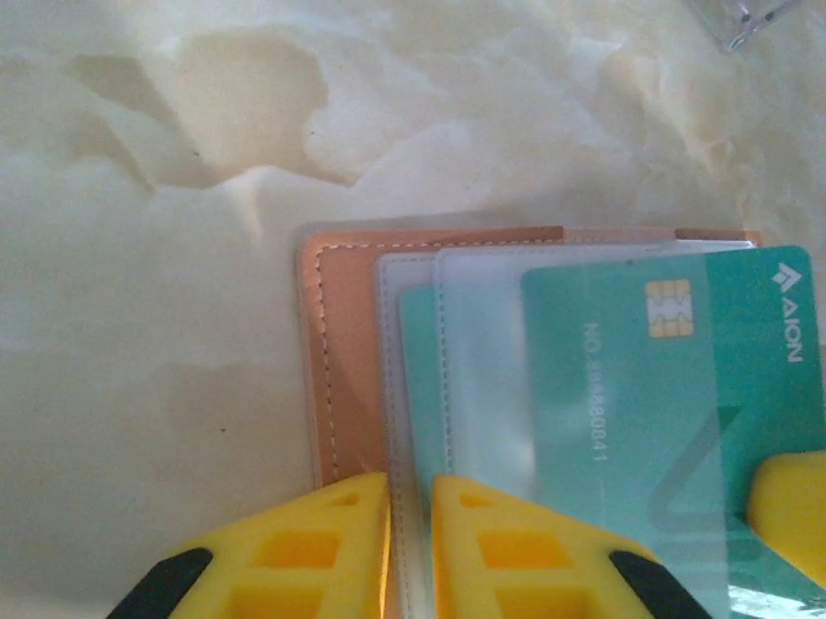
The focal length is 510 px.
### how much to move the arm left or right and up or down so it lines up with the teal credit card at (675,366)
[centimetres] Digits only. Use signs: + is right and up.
[5.0, 2.1]

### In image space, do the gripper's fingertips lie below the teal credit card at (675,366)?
yes

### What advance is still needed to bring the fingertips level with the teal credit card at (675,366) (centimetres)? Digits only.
1.2

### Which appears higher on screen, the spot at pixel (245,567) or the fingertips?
the fingertips

